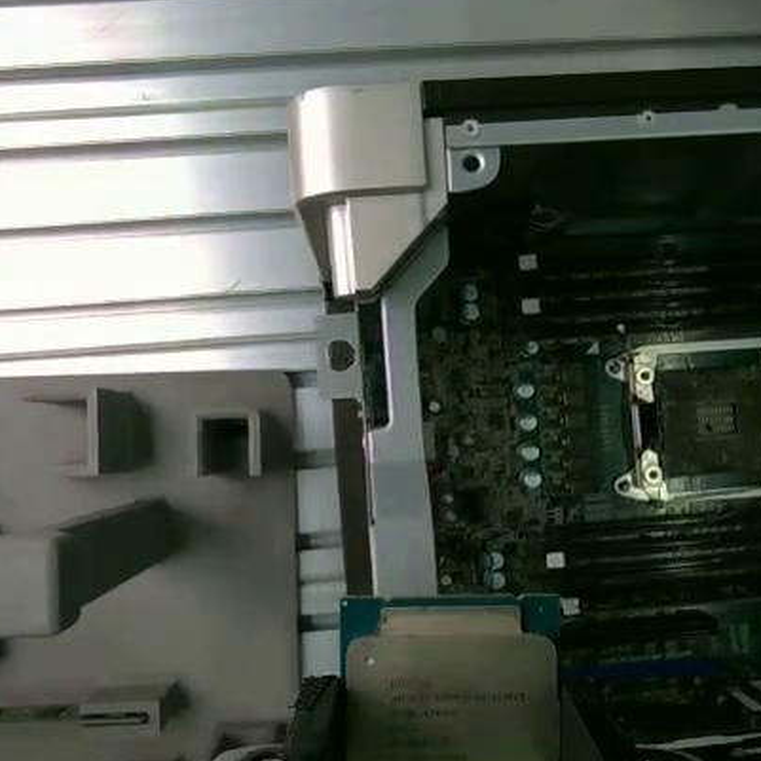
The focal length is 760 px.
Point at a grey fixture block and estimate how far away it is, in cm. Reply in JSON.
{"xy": [31, 581], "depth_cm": 22.0}
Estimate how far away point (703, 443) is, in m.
0.355
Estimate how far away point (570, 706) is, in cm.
14.1
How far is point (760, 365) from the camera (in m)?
0.356
